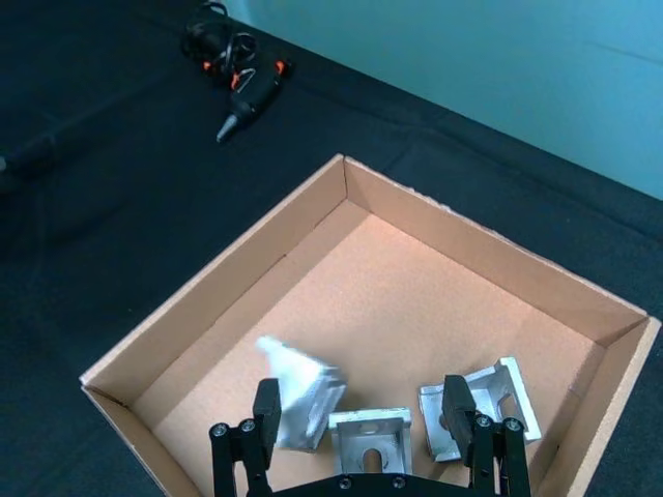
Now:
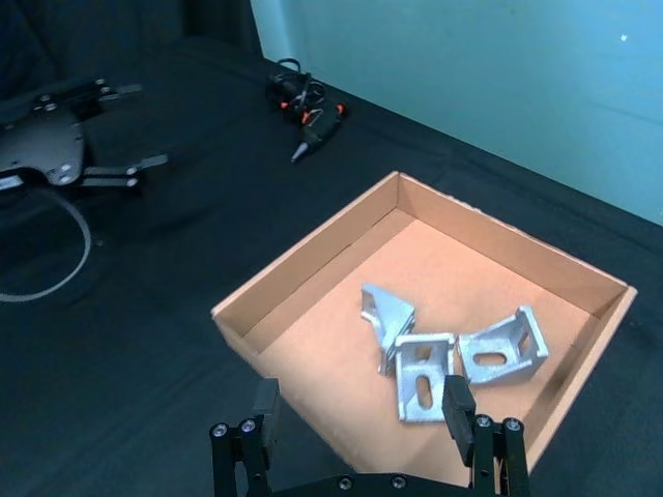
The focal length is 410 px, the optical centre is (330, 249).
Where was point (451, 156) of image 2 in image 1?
[417, 124]
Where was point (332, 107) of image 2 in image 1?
[269, 65]
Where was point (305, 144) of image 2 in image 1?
[233, 117]
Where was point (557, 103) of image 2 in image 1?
[550, 44]
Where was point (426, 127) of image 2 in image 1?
[387, 86]
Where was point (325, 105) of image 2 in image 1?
[258, 63]
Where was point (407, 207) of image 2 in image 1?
[359, 199]
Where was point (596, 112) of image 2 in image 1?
[595, 54]
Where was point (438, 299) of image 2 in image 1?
[397, 329]
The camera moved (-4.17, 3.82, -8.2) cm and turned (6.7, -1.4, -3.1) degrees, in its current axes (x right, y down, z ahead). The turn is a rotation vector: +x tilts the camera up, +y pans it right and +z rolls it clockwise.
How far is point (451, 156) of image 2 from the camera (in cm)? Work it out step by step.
Match in image 1: (417, 124)
Lens distortion: small
With the camera's turn undone = (417, 124) rotated by (-6.7, 1.4, 3.1) degrees = (430, 179)
Disparity in y = 179 - 156 = 23 px
Pixels from centre = 179 - 249 = -70 px
Depth = (focal length * move down - pixels from centre * move ahead) / disparity = (410 * 3.82 - (-70) * (-8.2)) / 23 = (1566.2 - 574) / 23 = 992.2 / 23 = 43.1 cm
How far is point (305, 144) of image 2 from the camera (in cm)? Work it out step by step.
Match in image 1: (233, 117)
Lens distortion: small
With the camera's turn undone = (233, 117) rotated by (-6.7, 1.4, 3.1) degrees = (252, 164)
Disparity in x = 252 - 305 = -53 px
Pixels from centre = 252 - 330 = -78 px
Depth = (focal length * move right - pixels from centre * move ahead) / disparity = (410 * (-4.17) - (-78) * (-8.2)) / (-53) = (-1709.7 - 639.6) / (-53) = -2349.3 / (-53) = 44.3 cm
